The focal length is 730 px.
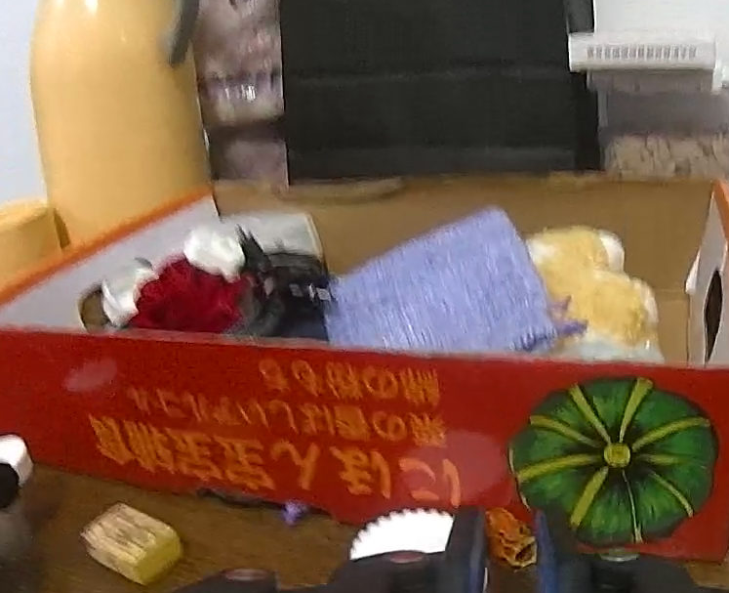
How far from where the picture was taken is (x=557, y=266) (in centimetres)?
29.6

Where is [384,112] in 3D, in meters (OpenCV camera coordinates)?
(0.013, -0.148, 0.578)

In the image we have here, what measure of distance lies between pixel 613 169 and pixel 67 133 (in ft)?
1.340

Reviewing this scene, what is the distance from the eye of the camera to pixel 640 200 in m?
0.370

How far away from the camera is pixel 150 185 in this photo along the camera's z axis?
53.4cm

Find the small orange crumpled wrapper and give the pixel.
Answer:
(509,540)

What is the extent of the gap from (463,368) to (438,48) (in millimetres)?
406

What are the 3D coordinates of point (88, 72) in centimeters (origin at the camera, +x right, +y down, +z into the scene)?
(-21.0, -16.4, 49.7)

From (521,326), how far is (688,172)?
311mm

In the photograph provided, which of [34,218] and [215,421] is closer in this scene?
[215,421]

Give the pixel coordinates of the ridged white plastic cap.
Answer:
(398, 534)

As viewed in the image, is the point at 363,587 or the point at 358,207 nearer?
the point at 363,587

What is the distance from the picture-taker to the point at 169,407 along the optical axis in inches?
9.74

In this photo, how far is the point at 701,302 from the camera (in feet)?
1.048

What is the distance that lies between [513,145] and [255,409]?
0.368 m

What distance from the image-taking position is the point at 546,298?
25.2 cm

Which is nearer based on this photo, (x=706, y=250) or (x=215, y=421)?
(x=215, y=421)

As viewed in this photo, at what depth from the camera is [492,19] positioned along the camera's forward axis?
510mm

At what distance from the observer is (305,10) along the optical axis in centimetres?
58.3
